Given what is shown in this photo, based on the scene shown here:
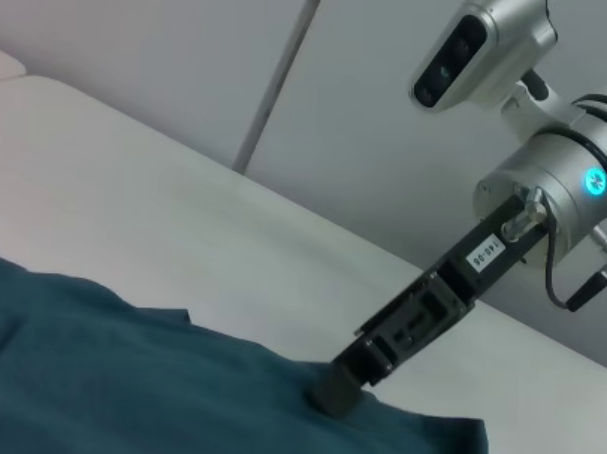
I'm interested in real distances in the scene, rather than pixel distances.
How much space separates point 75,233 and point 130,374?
0.163 meters

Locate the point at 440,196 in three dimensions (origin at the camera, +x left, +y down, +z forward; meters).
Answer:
(-0.116, -0.026, 0.765)

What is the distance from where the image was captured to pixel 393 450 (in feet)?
1.586

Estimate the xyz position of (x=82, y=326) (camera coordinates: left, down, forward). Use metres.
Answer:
(0.106, 0.048, 0.449)

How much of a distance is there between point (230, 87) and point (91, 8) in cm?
13.5

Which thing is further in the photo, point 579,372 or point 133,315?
point 579,372

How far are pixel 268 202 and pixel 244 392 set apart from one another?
306 mm

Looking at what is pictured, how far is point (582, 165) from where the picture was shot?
1.508 ft

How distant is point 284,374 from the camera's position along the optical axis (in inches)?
19.16

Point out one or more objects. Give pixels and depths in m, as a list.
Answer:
- shirt [111,445]: 0.385 m

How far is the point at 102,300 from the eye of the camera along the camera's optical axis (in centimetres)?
48.1

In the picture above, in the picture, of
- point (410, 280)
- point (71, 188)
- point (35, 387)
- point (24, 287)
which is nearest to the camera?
point (35, 387)

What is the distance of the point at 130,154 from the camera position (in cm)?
71.1

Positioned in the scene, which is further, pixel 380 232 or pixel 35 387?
pixel 380 232

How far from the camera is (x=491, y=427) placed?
22.17 inches

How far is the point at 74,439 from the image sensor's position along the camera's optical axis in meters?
0.382

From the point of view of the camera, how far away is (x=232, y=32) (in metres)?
0.765

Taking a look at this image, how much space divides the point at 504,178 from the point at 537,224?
0.030 metres
